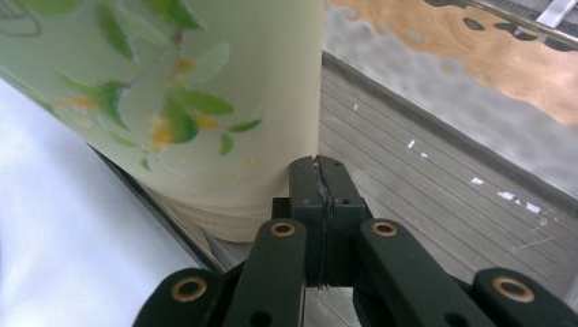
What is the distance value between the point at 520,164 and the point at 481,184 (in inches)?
1.00

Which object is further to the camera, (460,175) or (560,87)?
(460,175)

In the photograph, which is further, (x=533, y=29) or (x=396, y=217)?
(x=396, y=217)

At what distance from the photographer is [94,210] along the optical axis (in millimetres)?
177

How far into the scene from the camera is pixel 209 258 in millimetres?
161

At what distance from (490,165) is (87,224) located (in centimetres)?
23.8

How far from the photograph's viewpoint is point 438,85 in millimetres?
170

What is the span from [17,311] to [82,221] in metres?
0.052

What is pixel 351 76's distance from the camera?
0.206 metres

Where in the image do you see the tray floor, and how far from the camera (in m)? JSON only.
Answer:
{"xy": [421, 184], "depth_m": 0.169}

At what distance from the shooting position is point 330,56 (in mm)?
215

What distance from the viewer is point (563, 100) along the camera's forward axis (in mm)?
129

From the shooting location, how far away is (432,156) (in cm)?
17.6

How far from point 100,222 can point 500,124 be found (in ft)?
0.767

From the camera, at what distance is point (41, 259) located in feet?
0.548

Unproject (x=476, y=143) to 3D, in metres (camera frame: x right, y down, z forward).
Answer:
(0.113, -0.012, 0.177)

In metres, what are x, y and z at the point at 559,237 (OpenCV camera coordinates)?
(0.139, 0.038, 0.151)

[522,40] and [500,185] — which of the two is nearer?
[522,40]

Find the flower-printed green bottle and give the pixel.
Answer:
(205,87)
